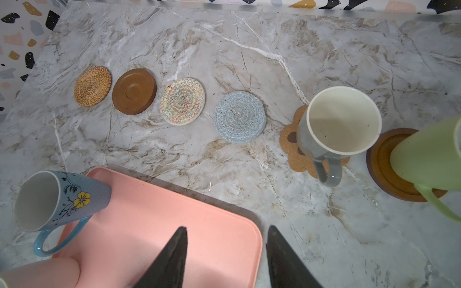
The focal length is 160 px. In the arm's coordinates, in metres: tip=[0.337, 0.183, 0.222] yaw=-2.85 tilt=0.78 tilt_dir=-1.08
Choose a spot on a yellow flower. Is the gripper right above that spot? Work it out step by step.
Yellow flower: at (82, 199)
Going straight down, the gripper lands at: (248, 207)
Error right in the picture ≈ -0.265 m
Error up in the picture ≈ 0.017 m
Picture right, in the arm's axes = (cos(yaw), sin(yaw)) = (cos(-2.85), sin(-2.85)) = (-0.958, -0.287)
Picture up, in the arm's axes = (-sin(yaw), cos(yaw)) = (0.287, -0.958)
Move = error right * picture right + error up * picture up = -0.265 * (-0.958, -0.287) + 0.017 * (0.287, -0.958) = (0.259, 0.060) m
Goal = tip + move = (0.337, 0.183) + (0.259, 0.060) = (0.596, 0.243) m
Length of the move = sqrt(0.259^2 + 0.060^2) = 0.266 m
Lined up (within 0.02 m)? 0.266 >= 0.02, so no
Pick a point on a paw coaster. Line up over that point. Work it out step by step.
Paw coaster: at (285, 147)
Going straight down, the gripper lands at: (248, 207)
Error right in the picture ≈ 0.075 m
Error up in the picture ≈ 0.099 m
Picture right, in the arm's axes = (cos(yaw), sin(yaw)) = (cos(-2.85), sin(-2.85)) = (-0.958, -0.287)
Picture up, in the arm's axes = (-sin(yaw), cos(yaw)) = (0.287, -0.958)
Move = error right * picture right + error up * picture up = 0.075 * (-0.958, -0.287) + 0.099 * (0.287, -0.958) = (-0.043, -0.116) m
Goal = tip + move = (0.337, 0.183) + (-0.043, -0.116) = (0.294, 0.067) m
Length of the move = sqrt((-0.043)^2 + (-0.116)^2) = 0.124 m
Lined up to begin with (within 0.02 m)? 0.124 >= 0.02, so no
